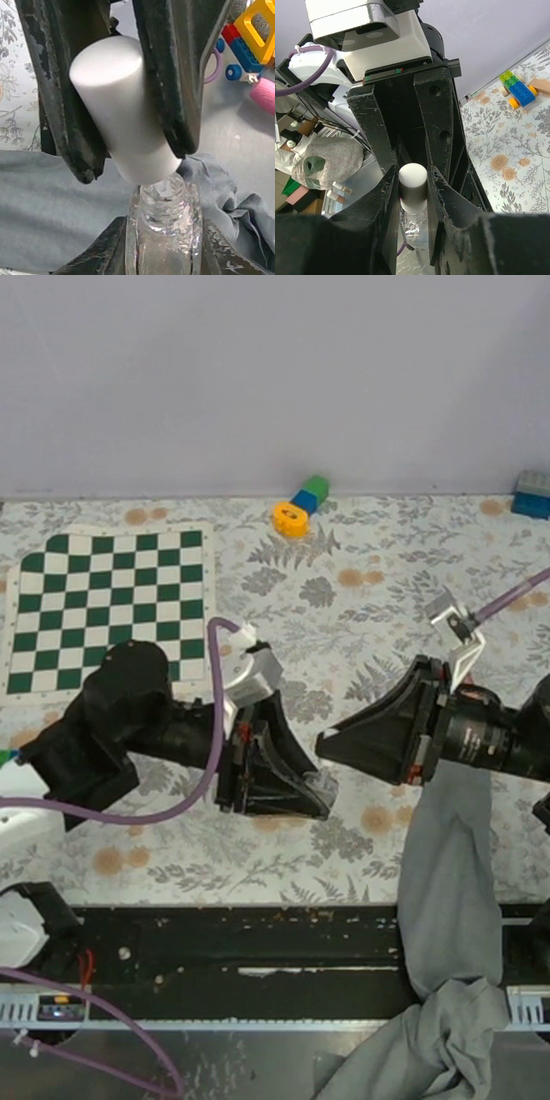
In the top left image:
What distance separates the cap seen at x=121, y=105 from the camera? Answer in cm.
Roughly 8.3 cm
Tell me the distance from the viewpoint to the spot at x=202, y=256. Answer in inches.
Roughly 4.2 in
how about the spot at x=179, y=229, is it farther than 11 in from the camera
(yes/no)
No
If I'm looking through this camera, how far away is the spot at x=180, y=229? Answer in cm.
Roughly 11.4 cm
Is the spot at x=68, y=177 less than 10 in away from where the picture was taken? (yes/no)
No
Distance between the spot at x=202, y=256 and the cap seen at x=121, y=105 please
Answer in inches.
Roughly 1.9 in
